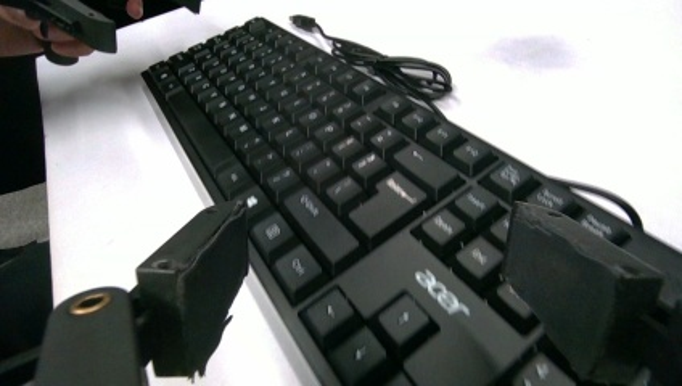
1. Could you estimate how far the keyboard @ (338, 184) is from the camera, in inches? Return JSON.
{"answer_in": 6.8}
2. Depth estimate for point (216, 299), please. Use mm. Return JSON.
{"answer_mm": 66}
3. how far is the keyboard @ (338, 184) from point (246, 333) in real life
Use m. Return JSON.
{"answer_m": 0.078}
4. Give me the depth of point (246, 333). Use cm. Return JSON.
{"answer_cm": 14.6}
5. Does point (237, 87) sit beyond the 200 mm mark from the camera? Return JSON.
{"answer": true}
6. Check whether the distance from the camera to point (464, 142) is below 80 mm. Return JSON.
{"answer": false}
